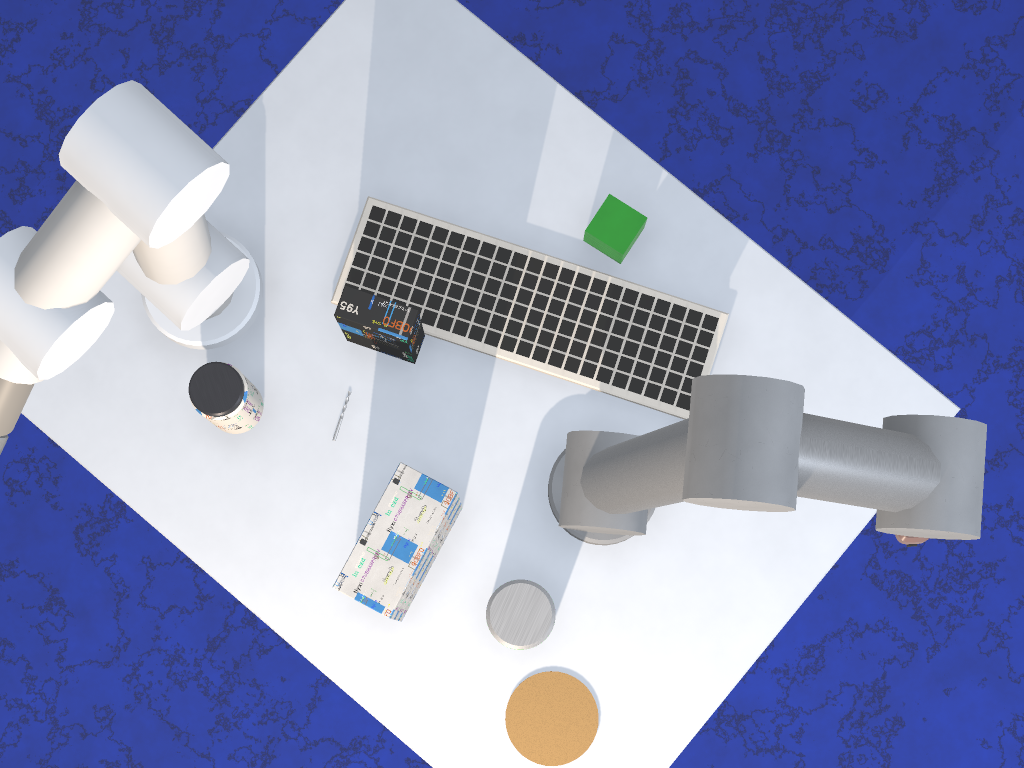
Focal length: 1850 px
1. the depth at the box @ (380,324)?
1.94 m
2. What's the extra depth of point (925,664) beyond the cube @ (614,228)?
0.82 m
3. What's the z-distance of the coaster @ (551,718) from the camera?
2.04 m
4. Report the depth value at point (413,257).
2.10 m
